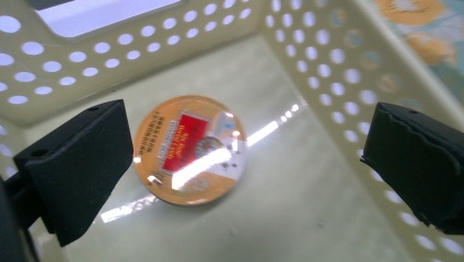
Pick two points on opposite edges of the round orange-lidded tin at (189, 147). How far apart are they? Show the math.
Real span ≈ 6.8 cm
Endpoints: (189, 96), (189, 204)
Apparent span = 204 - 96 = 108 px
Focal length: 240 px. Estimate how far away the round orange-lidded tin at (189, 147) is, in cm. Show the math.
Distance from the camera = focal length * real span / apparent span = 240 * 6.8 / 108 = 15.1 cm
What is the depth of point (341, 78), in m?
0.15
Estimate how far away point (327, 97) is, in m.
0.17
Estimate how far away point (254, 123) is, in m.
0.18
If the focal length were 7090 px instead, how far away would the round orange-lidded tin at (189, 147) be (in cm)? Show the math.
Distance from the camera = focal length * real span / apparent span = 7090 * 6.8 / 108 = 446.4 cm
